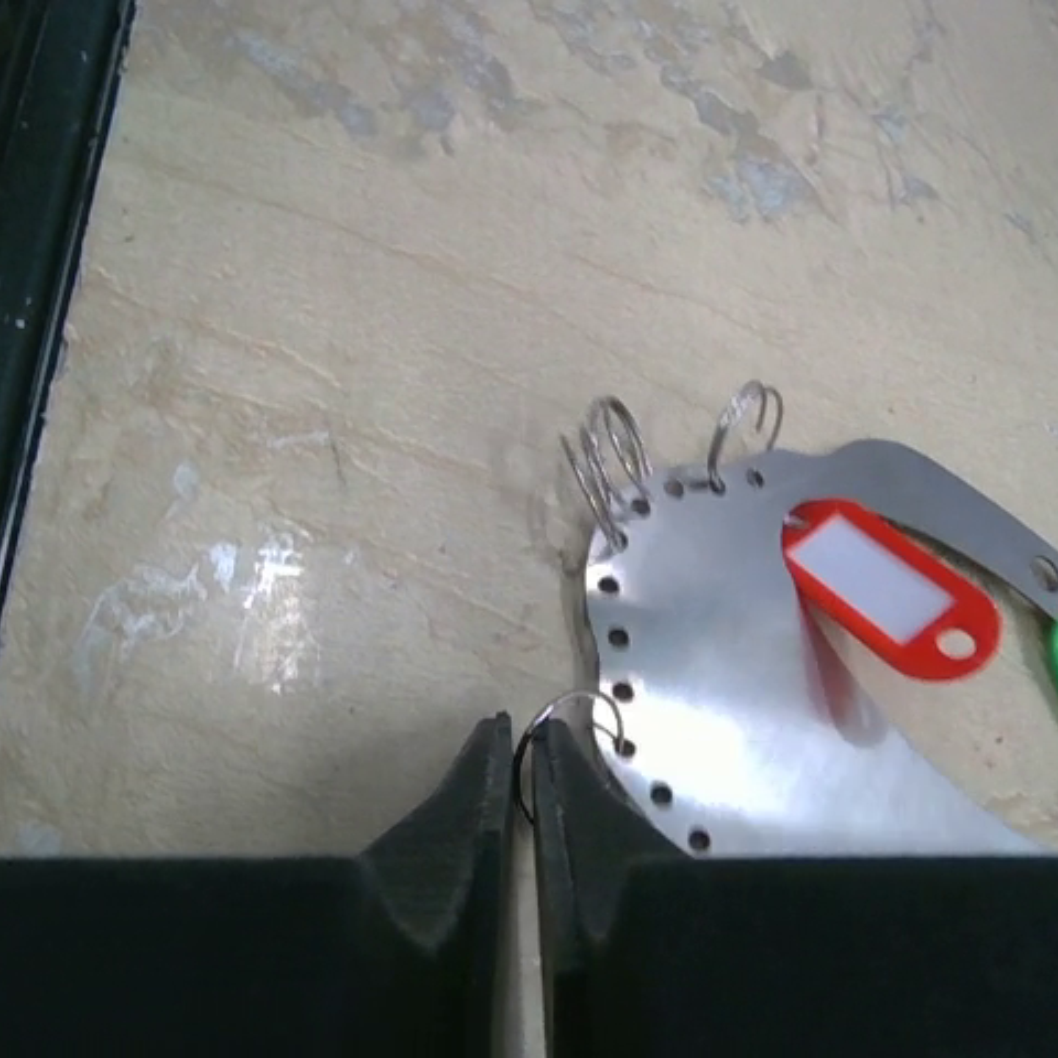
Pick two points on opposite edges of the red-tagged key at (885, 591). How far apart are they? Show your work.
Physical size ≈ 2.1 cm
Edge pixels: (854, 635), (917, 548)
Size in the image = √((917 - 854)² + (635 - 548)²) = 107 px
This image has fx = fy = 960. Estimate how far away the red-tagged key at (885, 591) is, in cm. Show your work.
Distance from the camera = focal length × physical size / size in the image = 960 × 2.1 / 107 = 18.8 cm
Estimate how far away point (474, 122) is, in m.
0.215
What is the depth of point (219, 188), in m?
0.183
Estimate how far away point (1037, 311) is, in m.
0.261
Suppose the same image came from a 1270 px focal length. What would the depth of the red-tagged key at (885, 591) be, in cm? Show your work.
Distance from the camera = focal length × physical size / size in the image = 1270 × 2.1 / 107 = 24.9 cm
